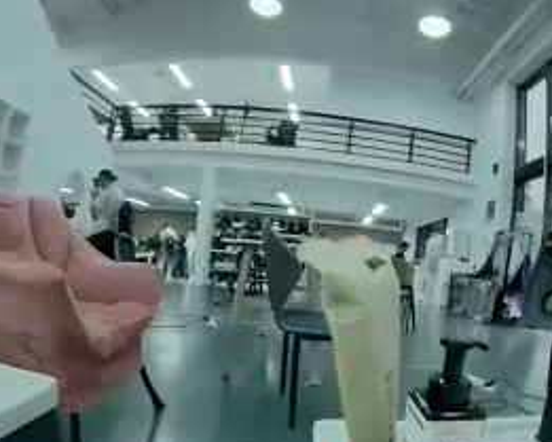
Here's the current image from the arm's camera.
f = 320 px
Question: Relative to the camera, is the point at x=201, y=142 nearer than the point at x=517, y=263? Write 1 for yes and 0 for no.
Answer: 0

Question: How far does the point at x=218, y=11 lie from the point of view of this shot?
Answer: Roughly 6.05 meters.

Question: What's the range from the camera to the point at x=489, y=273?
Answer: Roughly 4.36 meters.

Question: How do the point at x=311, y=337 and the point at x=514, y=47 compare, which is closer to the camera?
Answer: The point at x=311, y=337.

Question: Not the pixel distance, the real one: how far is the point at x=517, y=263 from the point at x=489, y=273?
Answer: Roughly 0.75 meters.

